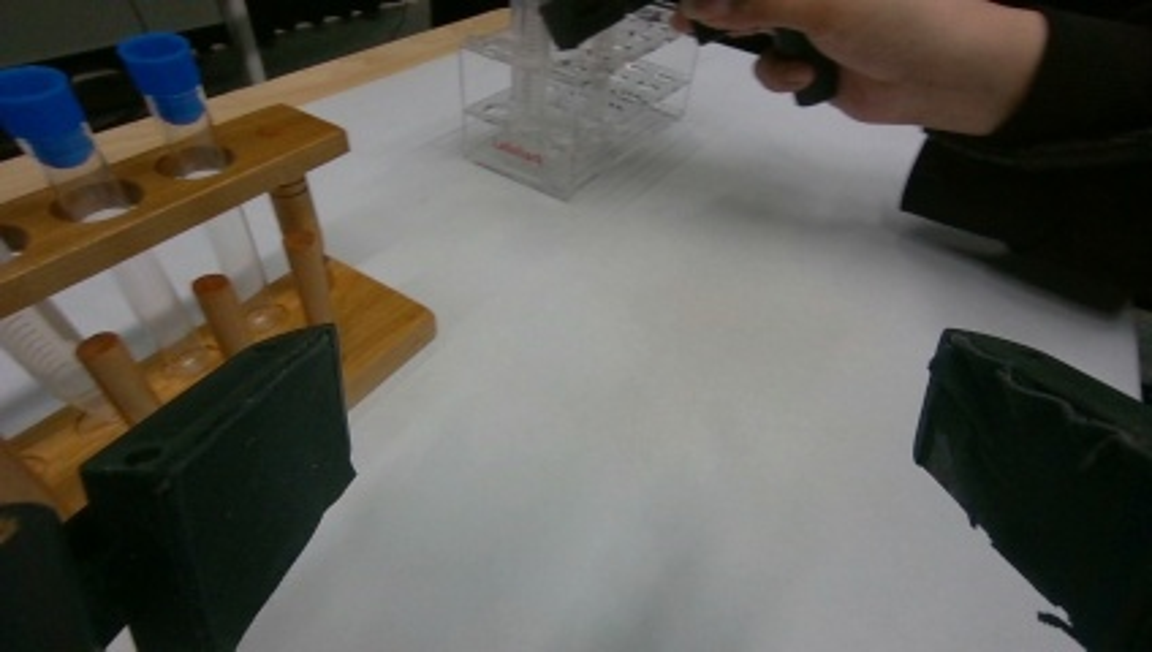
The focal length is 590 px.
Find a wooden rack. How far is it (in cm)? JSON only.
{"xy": [281, 142], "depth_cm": 19.8}
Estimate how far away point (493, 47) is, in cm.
32.4
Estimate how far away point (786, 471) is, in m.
0.221
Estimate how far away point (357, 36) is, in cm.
216.9
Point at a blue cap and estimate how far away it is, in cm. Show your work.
Pixel: (153, 52)
Edges: (140, 90), (193, 64)
Apparent size = √((193 - 140)² + (90 - 64)²) = 59 px
Actual size ≈ 1.5 cm
Distance = focal length · actual size / apparent size = 590 · 1.5 / 59 = 15.0 cm
